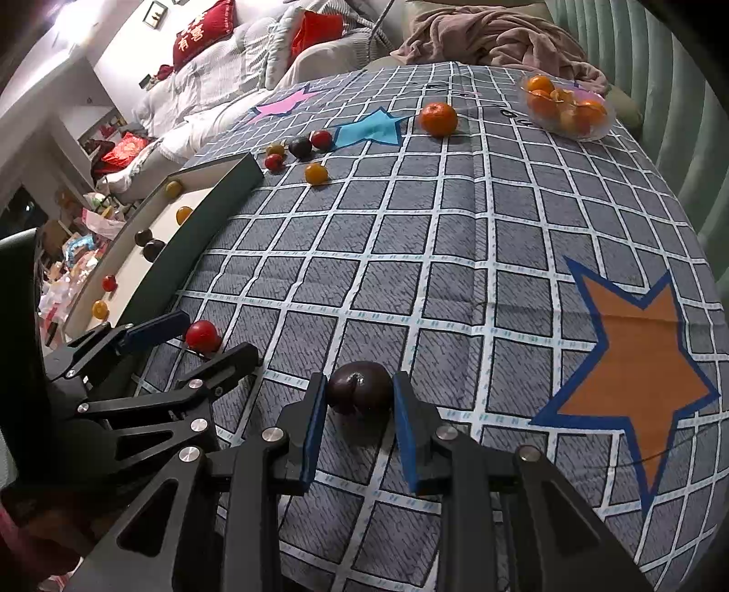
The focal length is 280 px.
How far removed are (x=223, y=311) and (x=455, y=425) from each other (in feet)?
0.539

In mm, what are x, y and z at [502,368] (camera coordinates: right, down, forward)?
(67, 27, 117)

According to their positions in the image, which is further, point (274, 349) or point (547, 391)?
point (274, 349)

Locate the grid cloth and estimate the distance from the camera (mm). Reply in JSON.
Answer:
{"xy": [455, 273], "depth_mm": 148}

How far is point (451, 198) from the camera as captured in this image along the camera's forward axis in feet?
0.589

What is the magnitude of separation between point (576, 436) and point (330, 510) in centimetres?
11.9

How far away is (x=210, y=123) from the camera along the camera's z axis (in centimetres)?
106.5

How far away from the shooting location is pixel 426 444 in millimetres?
74

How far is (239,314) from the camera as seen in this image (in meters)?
0.178

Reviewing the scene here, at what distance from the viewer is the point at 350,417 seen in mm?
127

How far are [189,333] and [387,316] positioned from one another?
0.410 feet

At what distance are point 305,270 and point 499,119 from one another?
275 millimetres

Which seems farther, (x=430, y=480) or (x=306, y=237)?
(x=306, y=237)

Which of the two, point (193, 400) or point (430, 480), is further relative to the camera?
point (193, 400)

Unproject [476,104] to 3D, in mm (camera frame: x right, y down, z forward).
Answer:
(150, -262, 259)

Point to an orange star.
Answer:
(638, 355)

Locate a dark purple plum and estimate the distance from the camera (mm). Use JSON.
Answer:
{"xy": [359, 392], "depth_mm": 108}

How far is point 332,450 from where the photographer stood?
0.120 meters

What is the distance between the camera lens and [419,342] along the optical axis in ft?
0.444

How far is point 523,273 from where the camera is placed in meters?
0.138
